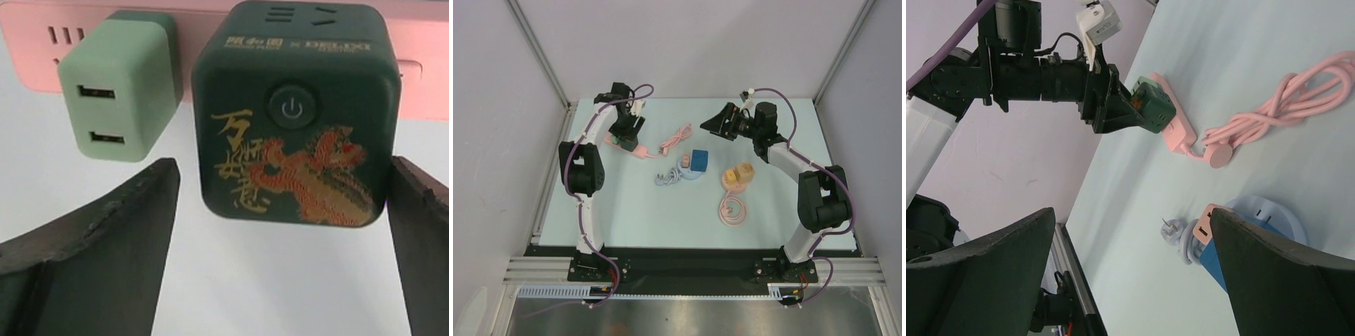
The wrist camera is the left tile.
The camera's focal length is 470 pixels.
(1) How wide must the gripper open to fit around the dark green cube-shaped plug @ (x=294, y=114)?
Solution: Approx. 5.5cm.
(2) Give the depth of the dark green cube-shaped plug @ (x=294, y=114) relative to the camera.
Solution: Approx. 12.6cm.
